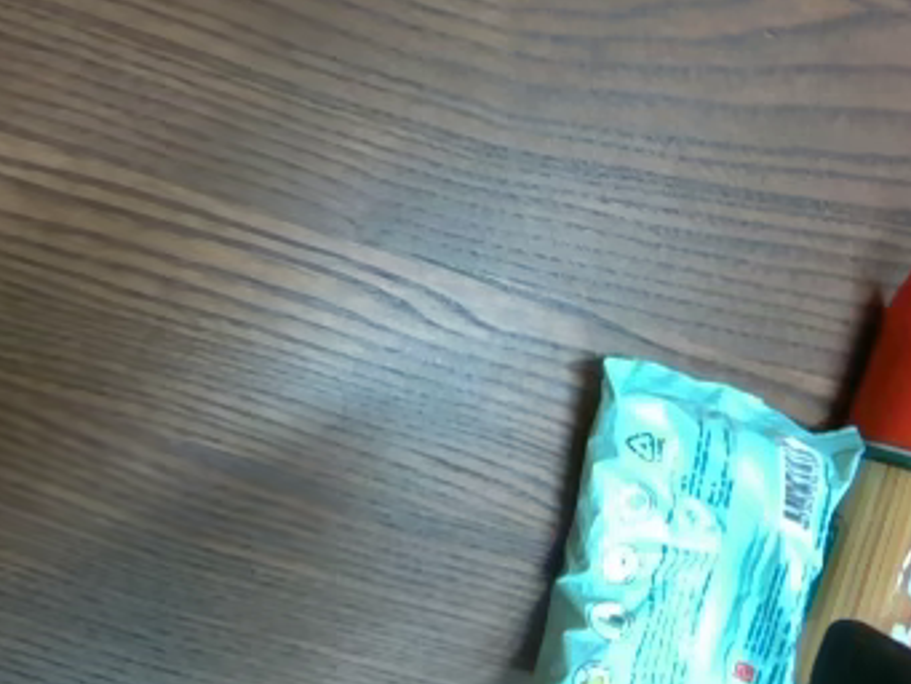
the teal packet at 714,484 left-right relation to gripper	right
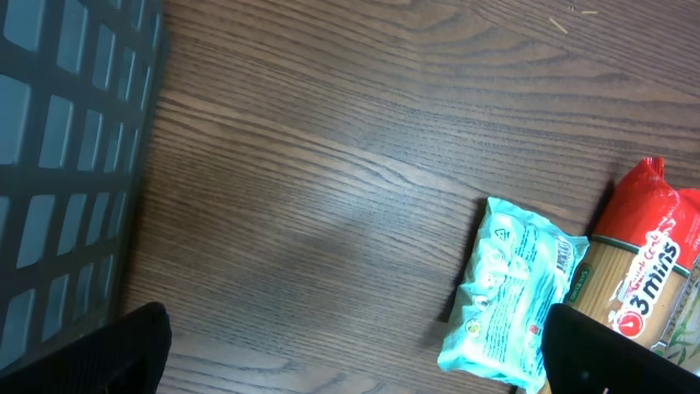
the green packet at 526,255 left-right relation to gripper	right
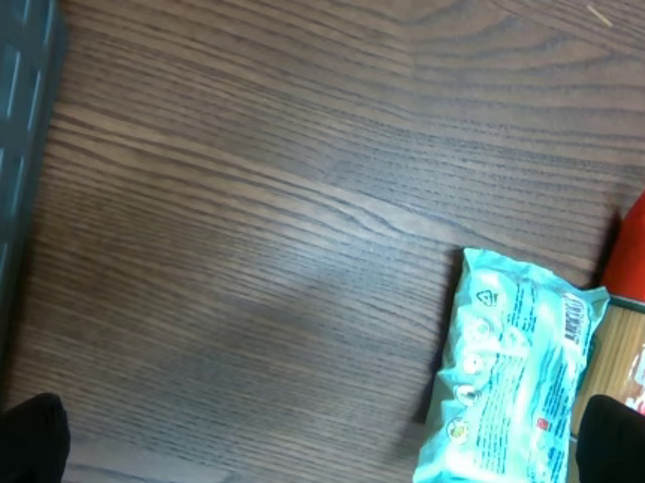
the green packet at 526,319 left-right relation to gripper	right
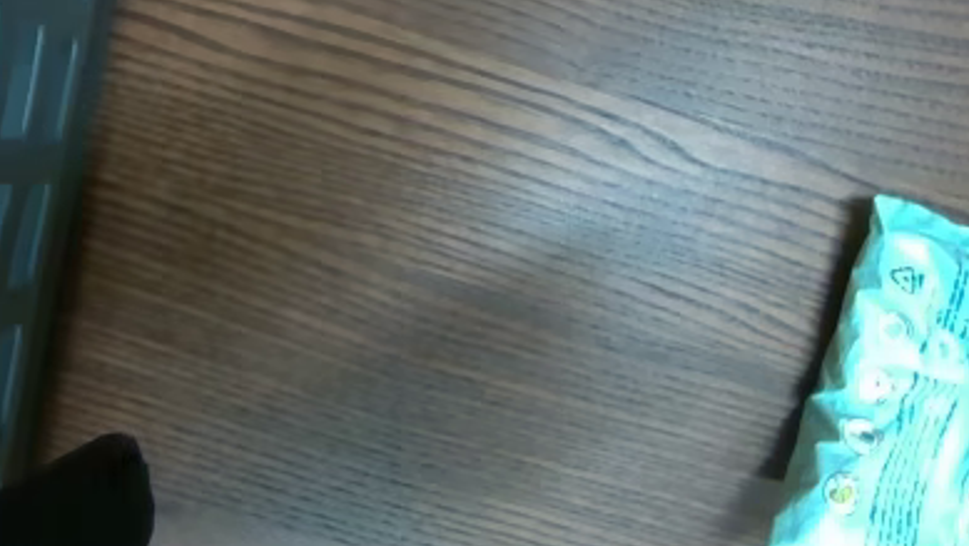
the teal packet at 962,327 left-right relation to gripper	right
